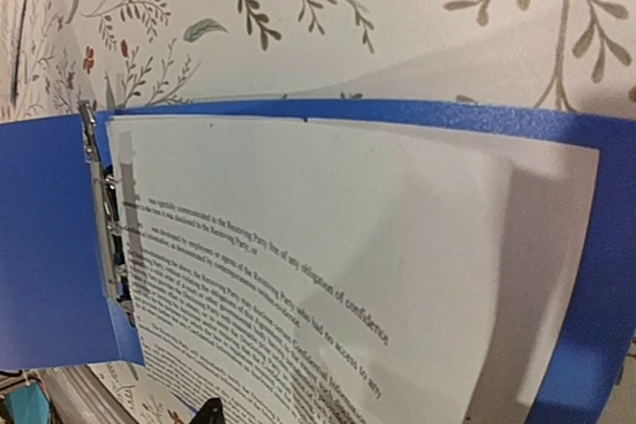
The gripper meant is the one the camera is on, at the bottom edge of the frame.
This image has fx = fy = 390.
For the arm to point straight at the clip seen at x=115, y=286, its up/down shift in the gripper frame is 0.030 meters down.
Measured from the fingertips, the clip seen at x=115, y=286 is 0.140 meters away.
